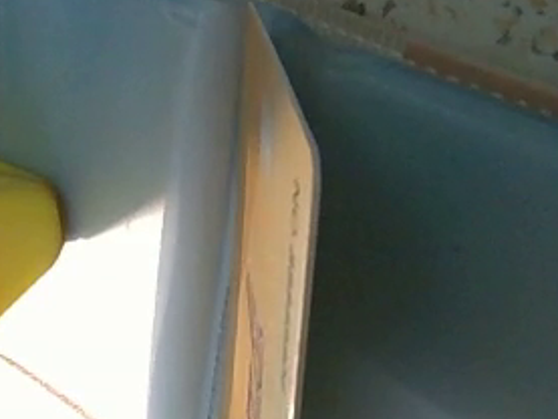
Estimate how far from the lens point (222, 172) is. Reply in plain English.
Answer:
Looking through the camera, point (222, 172) is about 4.9 in away.
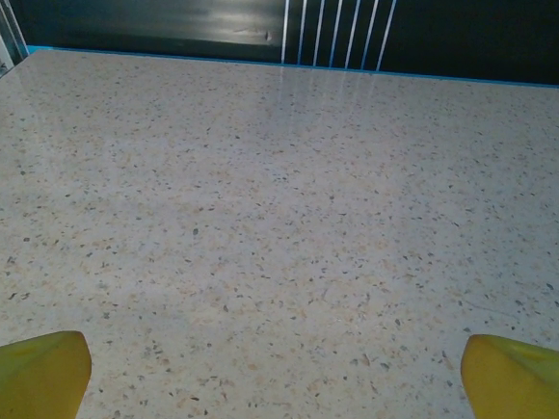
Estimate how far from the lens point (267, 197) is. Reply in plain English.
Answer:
Looking through the camera, point (267, 197) is about 10.2 in away.
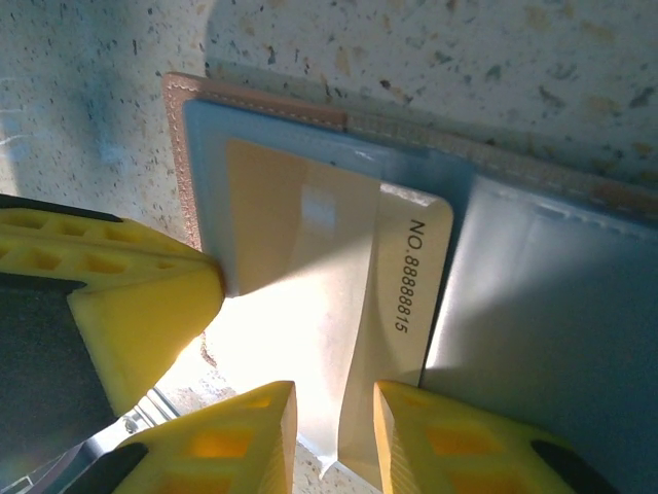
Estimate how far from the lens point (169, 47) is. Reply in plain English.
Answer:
Looking through the camera, point (169, 47) is about 4.3 in away.
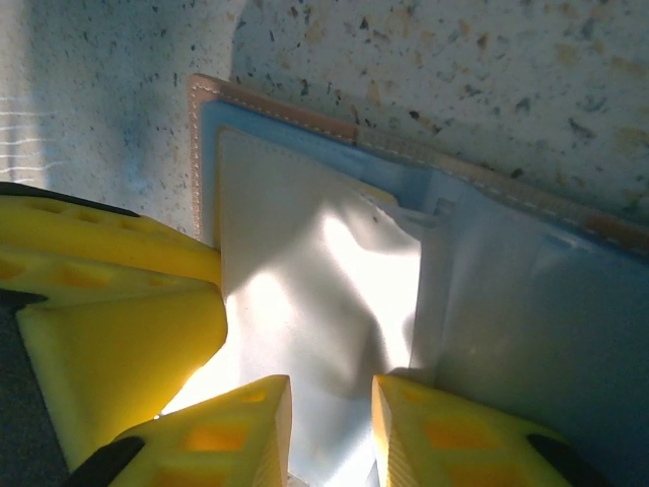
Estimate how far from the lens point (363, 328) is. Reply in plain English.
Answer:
Looking through the camera, point (363, 328) is about 3.4 in away.
